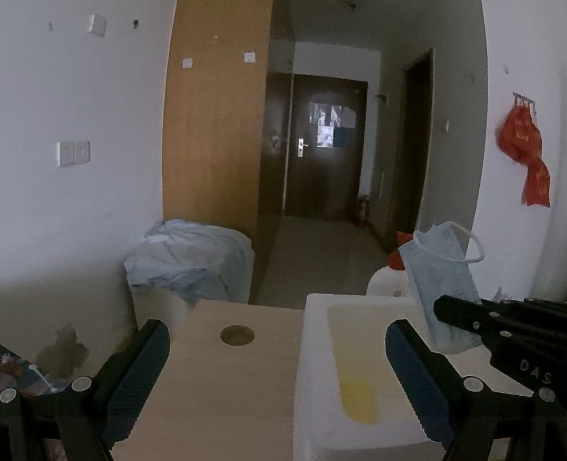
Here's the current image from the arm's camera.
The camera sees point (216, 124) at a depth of 152 centimeters.
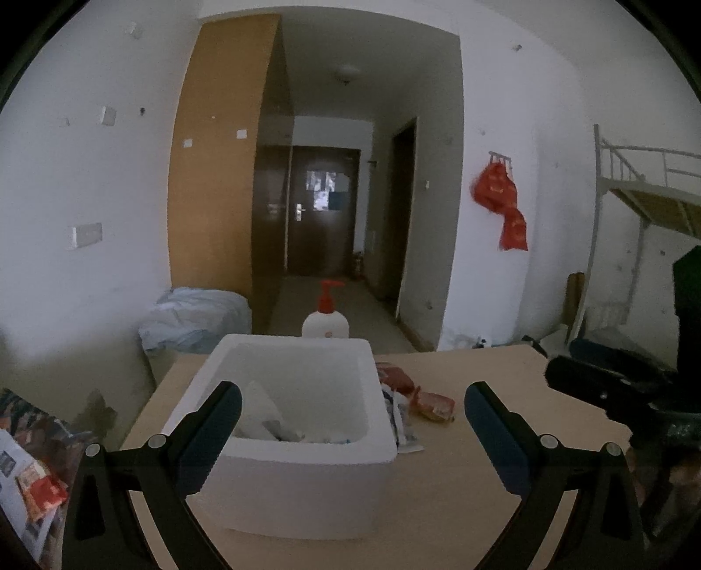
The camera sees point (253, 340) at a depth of 30 centimeters.
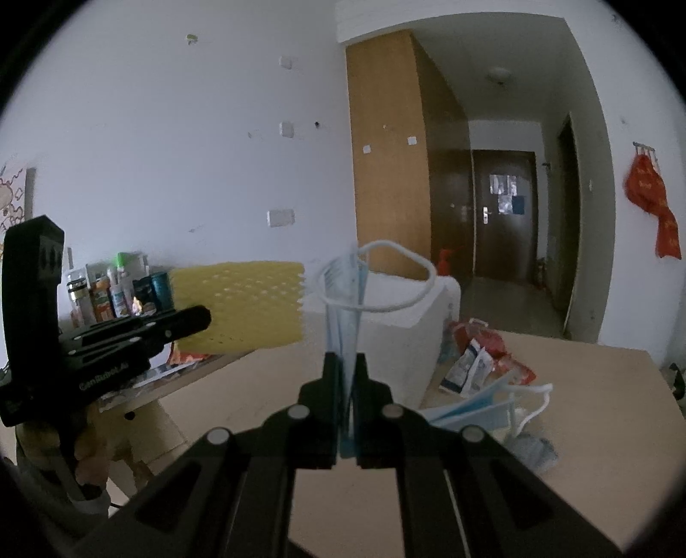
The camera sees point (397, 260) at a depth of 186 centimeters.
